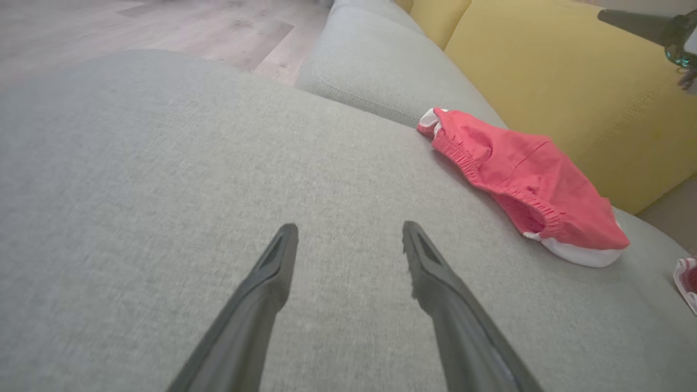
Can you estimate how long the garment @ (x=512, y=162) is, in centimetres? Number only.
24
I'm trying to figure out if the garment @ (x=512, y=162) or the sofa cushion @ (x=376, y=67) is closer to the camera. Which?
garment
